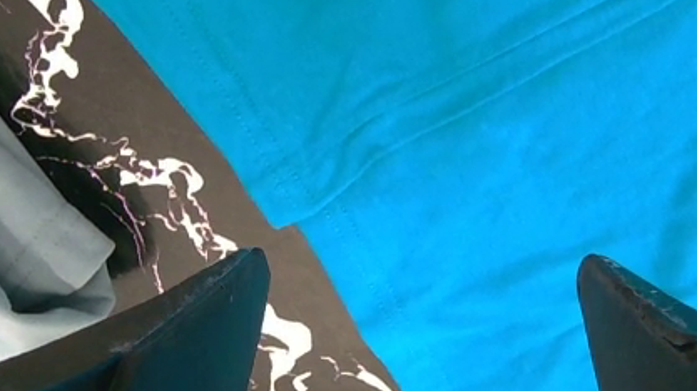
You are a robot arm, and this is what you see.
- Hey, is the hand aimed at the cloth at 497,29 to within about 5 centimetres?
[A] Yes
[B] No
- [A] Yes
- If we only count the gripper's forward direction, how far is the cloth at 497,29 from the fingertips?
[A] 9 centimetres
[B] 5 centimetres
[C] 19 centimetres
- [A] 9 centimetres
